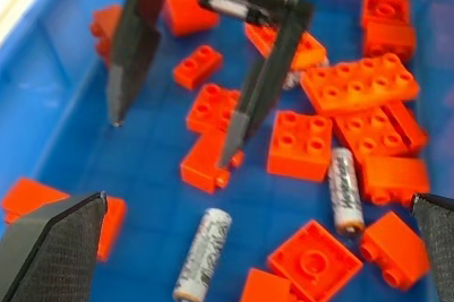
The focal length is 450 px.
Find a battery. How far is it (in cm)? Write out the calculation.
Pixel: (199, 267)
Edge pixels: (188, 252), (216, 262)
Span in pixels = √((216 - 188)² + (262 - 252)²) = 30 px
True span ≈ 1.3 cm
Depth = focal length × true span / span in pixels = 450 × 1.3 / 30 = 19.5 cm
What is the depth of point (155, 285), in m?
0.201
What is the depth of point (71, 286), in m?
0.080
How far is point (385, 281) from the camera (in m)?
0.200
